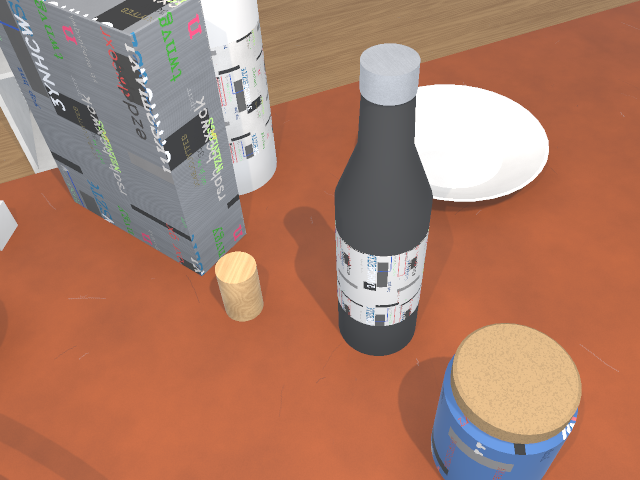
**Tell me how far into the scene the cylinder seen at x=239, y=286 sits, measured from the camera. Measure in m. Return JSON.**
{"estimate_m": 0.444}

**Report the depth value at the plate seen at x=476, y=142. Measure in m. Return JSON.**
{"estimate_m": 0.606}

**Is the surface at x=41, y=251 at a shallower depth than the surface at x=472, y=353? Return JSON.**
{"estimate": false}

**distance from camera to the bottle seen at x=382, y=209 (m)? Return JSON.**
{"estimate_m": 0.342}

